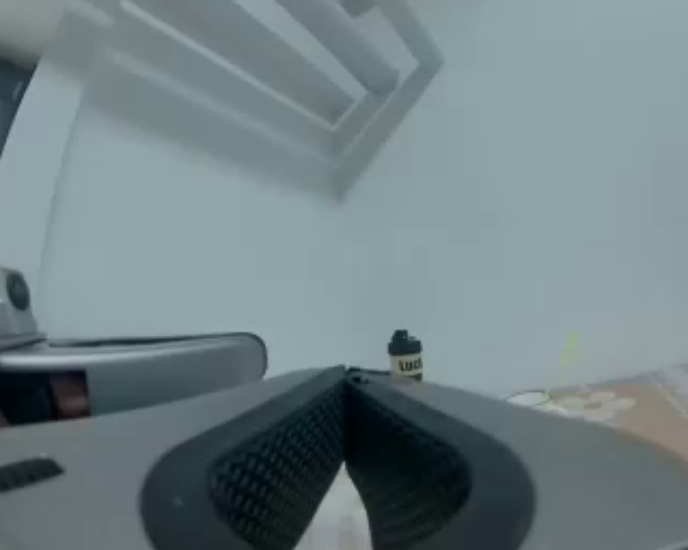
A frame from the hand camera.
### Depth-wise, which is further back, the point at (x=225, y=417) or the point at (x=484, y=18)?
point at (x=484, y=18)

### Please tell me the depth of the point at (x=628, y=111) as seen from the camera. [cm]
66.9

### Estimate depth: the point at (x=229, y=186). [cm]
87.0

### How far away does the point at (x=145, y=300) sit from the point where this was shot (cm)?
66.4

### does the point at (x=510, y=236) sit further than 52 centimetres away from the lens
yes

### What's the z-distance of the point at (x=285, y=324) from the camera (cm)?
96.8

